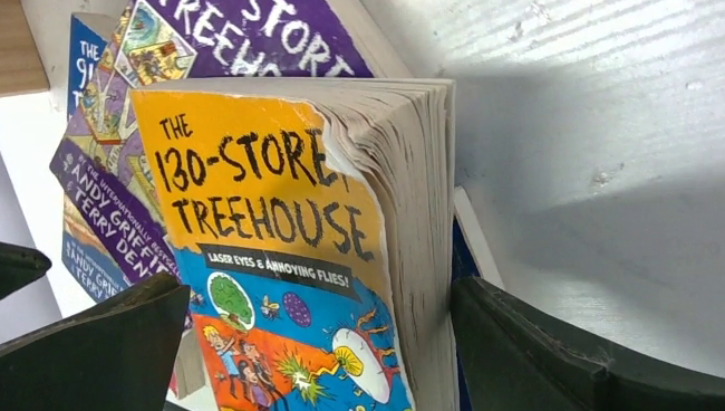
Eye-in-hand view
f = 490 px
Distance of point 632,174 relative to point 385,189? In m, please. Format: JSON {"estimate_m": 0.069}
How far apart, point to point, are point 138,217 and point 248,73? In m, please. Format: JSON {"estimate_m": 0.108}
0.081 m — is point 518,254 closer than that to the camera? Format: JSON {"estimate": false}
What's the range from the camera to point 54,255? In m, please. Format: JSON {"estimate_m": 0.653}
